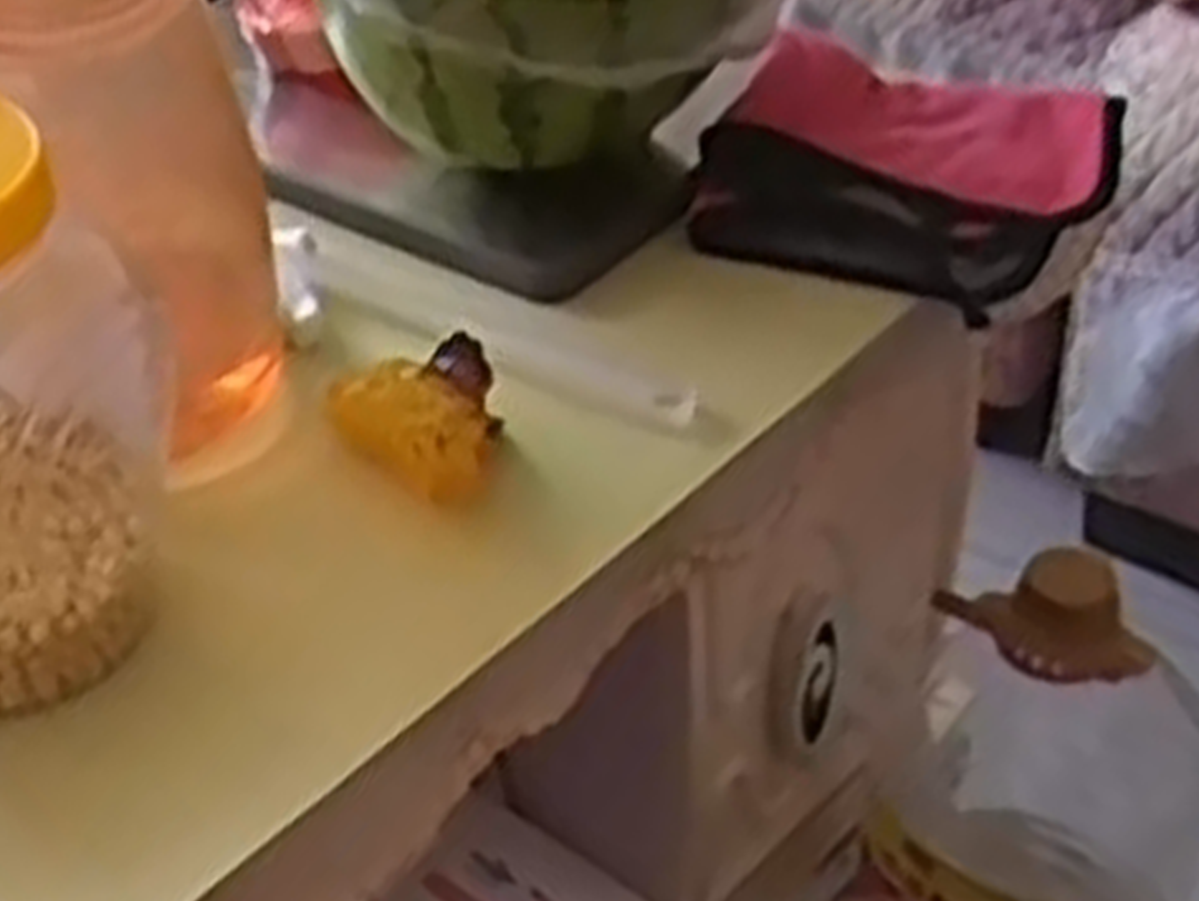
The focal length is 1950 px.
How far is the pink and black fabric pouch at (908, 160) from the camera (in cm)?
85.1
